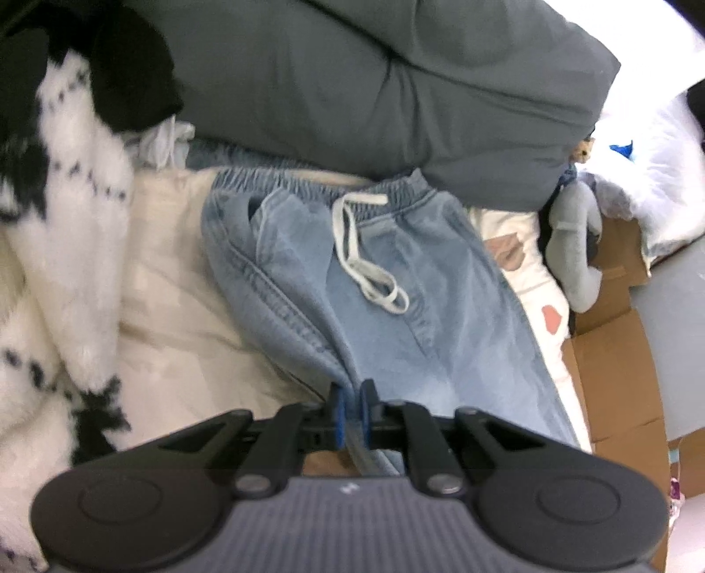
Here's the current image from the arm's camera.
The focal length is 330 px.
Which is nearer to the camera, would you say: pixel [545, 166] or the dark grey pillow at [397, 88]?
the dark grey pillow at [397, 88]
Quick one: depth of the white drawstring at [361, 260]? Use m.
0.333 m
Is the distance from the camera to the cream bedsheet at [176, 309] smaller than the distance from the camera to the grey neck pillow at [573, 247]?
yes
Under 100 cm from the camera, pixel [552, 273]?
yes
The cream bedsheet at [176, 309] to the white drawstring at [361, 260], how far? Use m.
0.188 m
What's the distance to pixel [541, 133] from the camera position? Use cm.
37.6 cm
